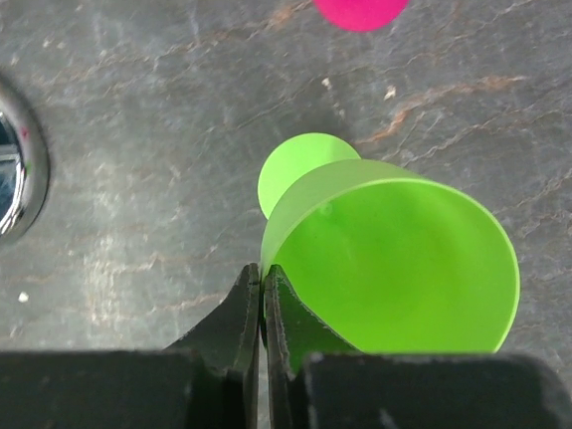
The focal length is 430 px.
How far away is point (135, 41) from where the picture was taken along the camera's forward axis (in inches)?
11.93

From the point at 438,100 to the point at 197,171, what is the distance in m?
0.19

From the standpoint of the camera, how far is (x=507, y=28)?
31.9 centimetres

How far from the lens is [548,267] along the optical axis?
35.4 cm

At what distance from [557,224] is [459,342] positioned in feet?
0.83

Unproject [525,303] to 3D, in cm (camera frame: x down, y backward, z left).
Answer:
(7.3, -35.9, -19.7)

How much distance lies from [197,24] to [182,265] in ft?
0.58

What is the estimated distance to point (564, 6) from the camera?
0.32 metres

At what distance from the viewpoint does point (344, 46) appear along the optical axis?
0.31 m

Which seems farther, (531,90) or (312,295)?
(531,90)

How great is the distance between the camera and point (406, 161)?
1.088 feet

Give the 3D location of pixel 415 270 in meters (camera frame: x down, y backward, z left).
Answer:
(0.023, -0.178, -0.053)

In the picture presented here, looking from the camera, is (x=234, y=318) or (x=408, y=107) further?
(x=408, y=107)

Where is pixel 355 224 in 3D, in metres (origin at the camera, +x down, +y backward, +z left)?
(0.004, -0.191, -0.031)

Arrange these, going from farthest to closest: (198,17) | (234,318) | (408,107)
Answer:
1. (408,107)
2. (198,17)
3. (234,318)

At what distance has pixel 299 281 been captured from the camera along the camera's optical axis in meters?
0.18

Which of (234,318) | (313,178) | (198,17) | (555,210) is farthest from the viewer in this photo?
(555,210)

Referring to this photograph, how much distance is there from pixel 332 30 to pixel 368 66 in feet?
0.12

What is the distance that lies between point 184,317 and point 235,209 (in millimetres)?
97

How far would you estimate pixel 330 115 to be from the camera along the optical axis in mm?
322

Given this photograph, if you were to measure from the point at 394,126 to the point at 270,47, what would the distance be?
0.11 meters

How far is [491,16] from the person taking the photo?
0.32 m

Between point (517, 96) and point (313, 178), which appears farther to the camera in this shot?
point (517, 96)
